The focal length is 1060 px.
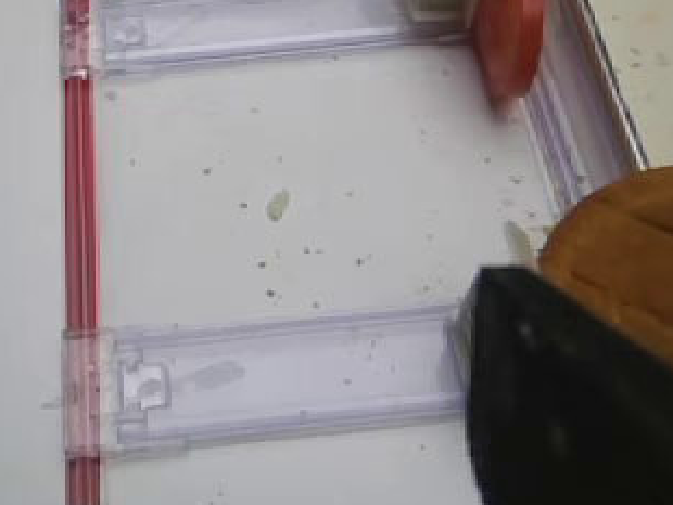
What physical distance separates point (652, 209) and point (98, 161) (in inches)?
7.12

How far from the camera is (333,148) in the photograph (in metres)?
0.379

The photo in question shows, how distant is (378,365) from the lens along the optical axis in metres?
0.346

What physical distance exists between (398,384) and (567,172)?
0.321 ft

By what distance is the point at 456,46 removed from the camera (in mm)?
401

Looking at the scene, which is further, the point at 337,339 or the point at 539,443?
the point at 337,339

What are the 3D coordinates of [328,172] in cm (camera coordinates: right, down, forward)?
(-0.2, -2.8, 37.5)

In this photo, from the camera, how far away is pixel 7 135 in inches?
14.67

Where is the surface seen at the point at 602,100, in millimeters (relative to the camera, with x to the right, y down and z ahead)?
(93, -54, 388)

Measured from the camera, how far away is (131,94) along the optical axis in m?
0.383

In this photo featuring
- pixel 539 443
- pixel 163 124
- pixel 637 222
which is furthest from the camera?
pixel 163 124

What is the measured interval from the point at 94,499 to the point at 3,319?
0.216 ft

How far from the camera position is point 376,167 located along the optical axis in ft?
1.235

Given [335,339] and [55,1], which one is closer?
[335,339]

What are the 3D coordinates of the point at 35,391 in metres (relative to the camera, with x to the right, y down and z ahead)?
(-0.094, 0.044, 0.334)

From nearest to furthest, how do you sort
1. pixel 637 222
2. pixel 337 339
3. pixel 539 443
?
pixel 539 443
pixel 637 222
pixel 337 339

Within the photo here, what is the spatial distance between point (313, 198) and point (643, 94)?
0.125 meters

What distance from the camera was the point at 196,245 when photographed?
0.360 m

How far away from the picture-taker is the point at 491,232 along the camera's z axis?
1.210 feet

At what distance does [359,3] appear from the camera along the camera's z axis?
407 mm

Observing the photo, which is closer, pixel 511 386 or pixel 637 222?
pixel 511 386

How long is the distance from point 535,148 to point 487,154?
0.055 ft

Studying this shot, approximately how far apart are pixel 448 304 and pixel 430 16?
0.296 m
